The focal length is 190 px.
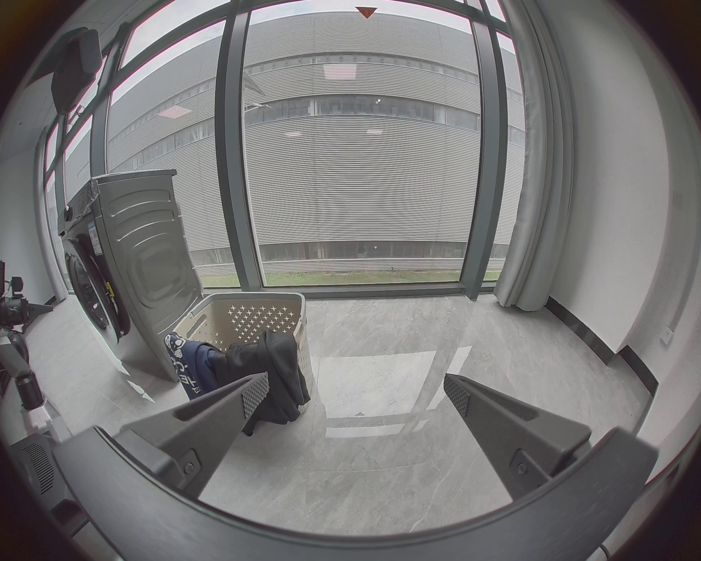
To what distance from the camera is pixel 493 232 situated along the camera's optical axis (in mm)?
969

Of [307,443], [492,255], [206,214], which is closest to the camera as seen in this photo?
[307,443]

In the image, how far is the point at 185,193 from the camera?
0.92m

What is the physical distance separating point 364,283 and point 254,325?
79.4cm

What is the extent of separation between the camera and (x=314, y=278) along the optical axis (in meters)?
1.26

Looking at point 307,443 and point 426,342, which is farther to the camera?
point 426,342

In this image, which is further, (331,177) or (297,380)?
(331,177)

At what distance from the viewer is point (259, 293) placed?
0.59 m

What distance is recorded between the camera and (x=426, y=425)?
0.51m

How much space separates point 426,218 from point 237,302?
1.10m

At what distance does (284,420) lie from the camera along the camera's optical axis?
454 millimetres

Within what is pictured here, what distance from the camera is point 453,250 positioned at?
1.20 metres

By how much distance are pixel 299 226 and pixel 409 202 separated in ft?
2.20

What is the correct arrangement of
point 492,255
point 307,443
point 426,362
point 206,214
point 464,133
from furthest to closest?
1. point 492,255
2. point 206,214
3. point 464,133
4. point 426,362
5. point 307,443

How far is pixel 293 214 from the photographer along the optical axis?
1062 mm

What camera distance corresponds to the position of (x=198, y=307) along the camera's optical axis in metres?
0.53

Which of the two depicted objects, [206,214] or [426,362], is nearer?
[426,362]

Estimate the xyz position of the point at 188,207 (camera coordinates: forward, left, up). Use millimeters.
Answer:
(961, 1060, 475)

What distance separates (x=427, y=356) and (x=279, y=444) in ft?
2.21

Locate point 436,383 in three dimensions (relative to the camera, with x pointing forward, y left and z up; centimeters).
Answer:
(65.0, -33.3, -40.5)

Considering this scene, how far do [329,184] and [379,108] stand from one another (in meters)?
0.52

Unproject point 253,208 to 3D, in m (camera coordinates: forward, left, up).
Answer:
(1.031, 0.586, 0.435)

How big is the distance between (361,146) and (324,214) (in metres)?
0.44
